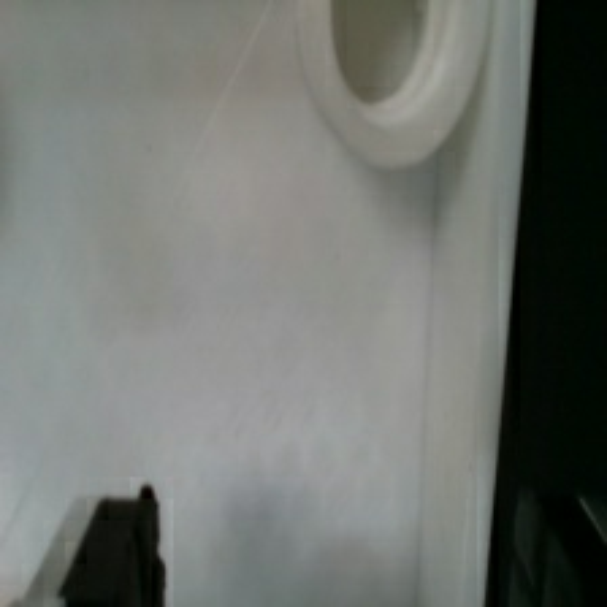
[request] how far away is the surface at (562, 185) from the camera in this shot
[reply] approx. 11.7 centimeters
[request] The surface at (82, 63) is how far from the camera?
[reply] approx. 9.7 centimeters
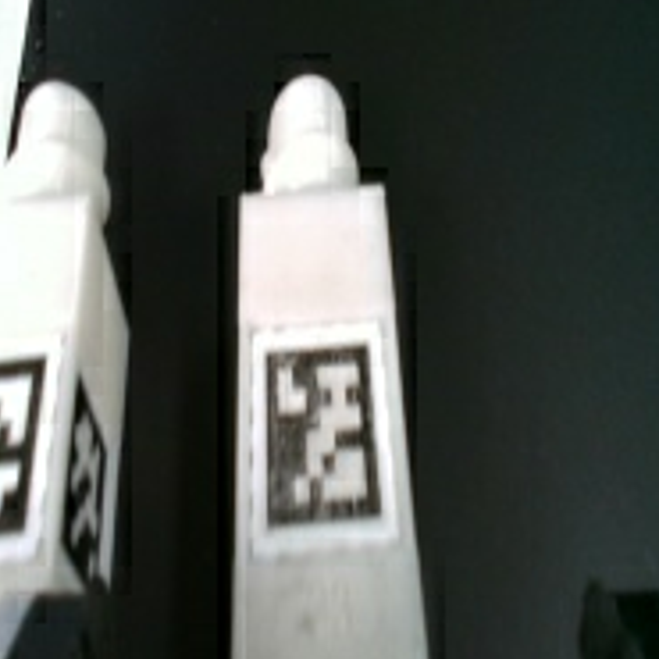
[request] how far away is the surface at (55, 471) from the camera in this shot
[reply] approx. 9.5 centimeters
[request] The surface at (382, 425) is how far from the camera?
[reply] approx. 9.9 centimeters
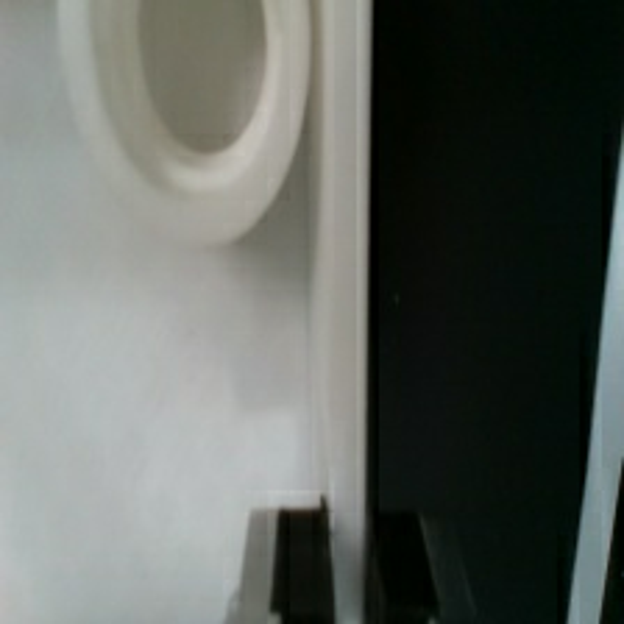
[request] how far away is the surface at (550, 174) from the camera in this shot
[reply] approx. 10.7 centimeters
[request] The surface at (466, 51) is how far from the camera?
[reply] approx. 9.9 centimeters
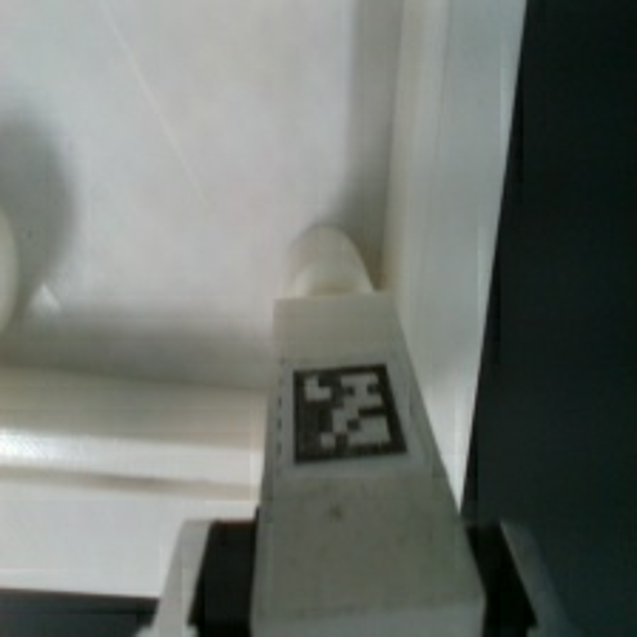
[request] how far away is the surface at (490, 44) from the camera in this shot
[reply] approx. 11.8 centimeters
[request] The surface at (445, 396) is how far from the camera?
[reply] approx. 13.5 centimeters
